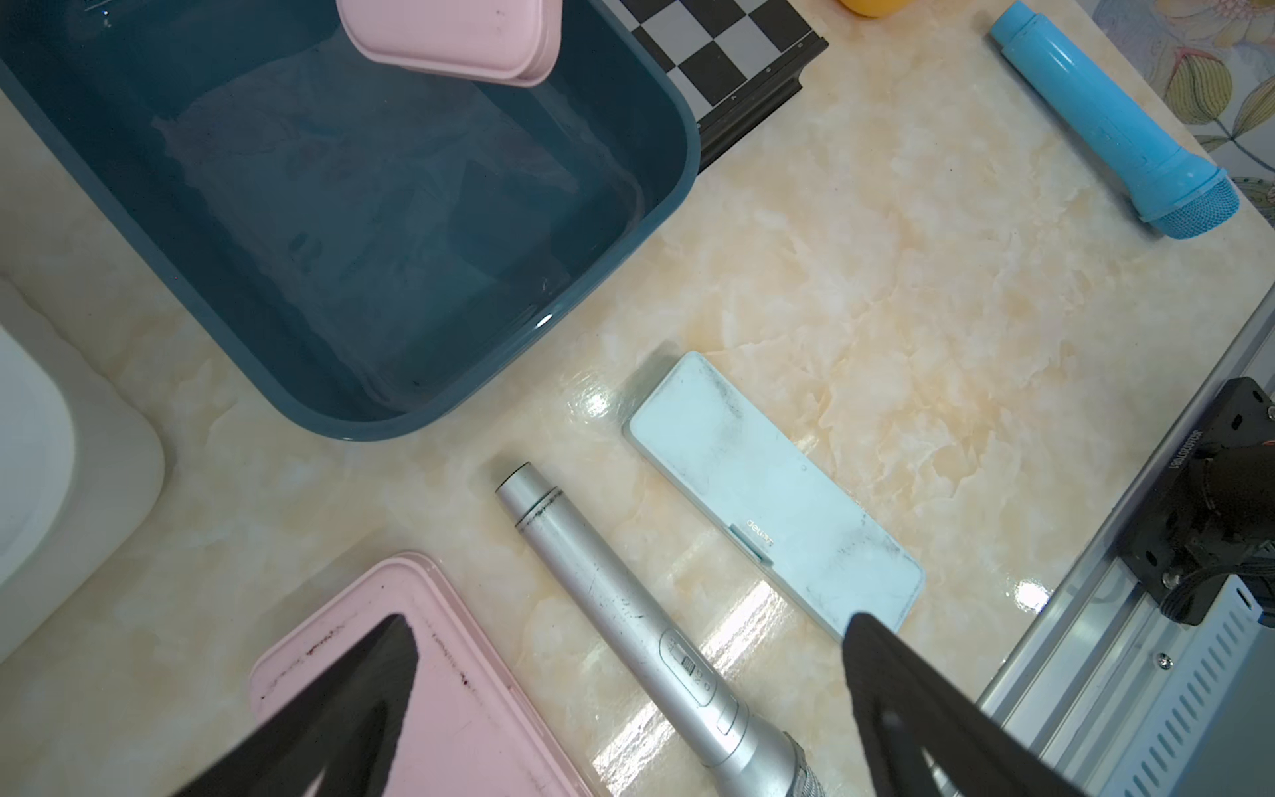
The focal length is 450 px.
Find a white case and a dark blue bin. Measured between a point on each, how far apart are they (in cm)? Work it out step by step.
White case: at (821, 549), depth ~ 26.0 cm
Dark blue bin: at (378, 220), depth ~ 27.3 cm
Difference in the image plane ~ 32.2 cm
Depth difference = 27.3 - 26.0 = 1.3 cm
Total distance = sqrt(difference in the image plane**2 + depth difference**2) = sqrt(32.2**2 + 1.3**2) = 32.2 cm
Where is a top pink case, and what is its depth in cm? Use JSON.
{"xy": [480, 40], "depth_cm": 16.9}
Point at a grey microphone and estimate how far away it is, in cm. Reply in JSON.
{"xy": [754, 759], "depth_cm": 22.2}
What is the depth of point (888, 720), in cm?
8.3
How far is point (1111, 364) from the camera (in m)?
0.354
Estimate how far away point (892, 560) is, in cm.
26.7
